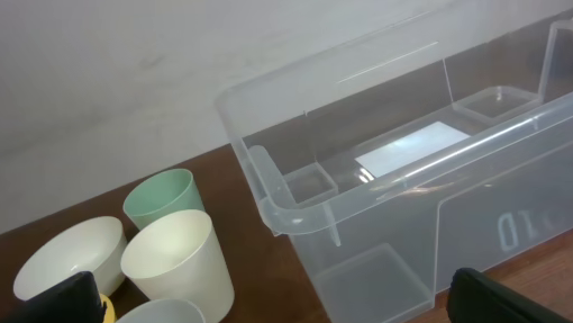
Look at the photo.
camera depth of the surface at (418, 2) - 620 millimetres
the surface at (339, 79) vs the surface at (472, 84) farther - the surface at (472, 84)
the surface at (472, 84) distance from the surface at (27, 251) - 667 millimetres
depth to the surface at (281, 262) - 354 millimetres
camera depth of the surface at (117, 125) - 573 millimetres
